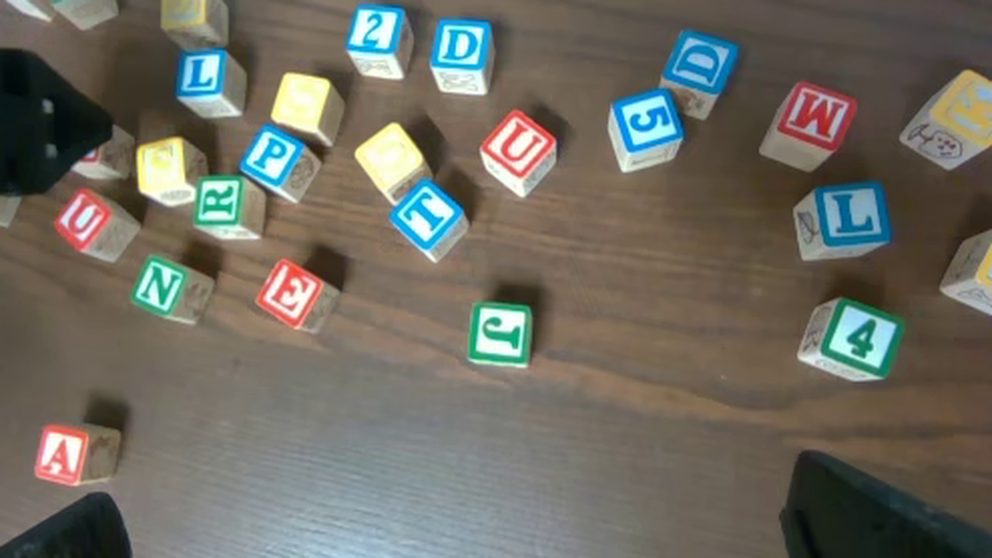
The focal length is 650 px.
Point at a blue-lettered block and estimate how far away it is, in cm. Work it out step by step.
Pixel: (838, 213)
Edges: (837, 185), (846, 256)
Apparent span = √((846 − 837)² + (256 − 185)²) = 72 px
Real span ≈ 3.5 cm
Distance = focal length × real span / apparent span = 650 × 3.5 / 72 = 31.6 cm
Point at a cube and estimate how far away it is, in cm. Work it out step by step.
Pixel: (816, 111)
Edges: (791, 165), (825, 91)
Apparent span = √((825 − 791)² + (165 − 91)²) = 81 px
Real span ≈ 3.9 cm
Distance = focal length × real span / apparent span = 650 × 3.9 / 81 = 31.3 cm
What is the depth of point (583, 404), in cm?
34.6
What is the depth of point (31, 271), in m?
0.425
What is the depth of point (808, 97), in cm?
32.2
